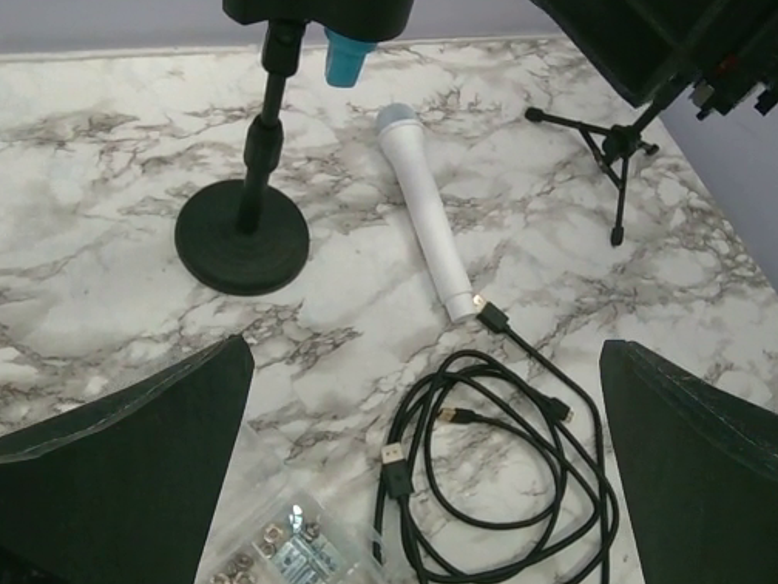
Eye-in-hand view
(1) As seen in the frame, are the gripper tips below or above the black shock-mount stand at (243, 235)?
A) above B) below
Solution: B)
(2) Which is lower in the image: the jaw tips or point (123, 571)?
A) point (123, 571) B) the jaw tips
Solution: A)
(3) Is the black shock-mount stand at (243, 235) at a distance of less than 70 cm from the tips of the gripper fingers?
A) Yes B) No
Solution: A)
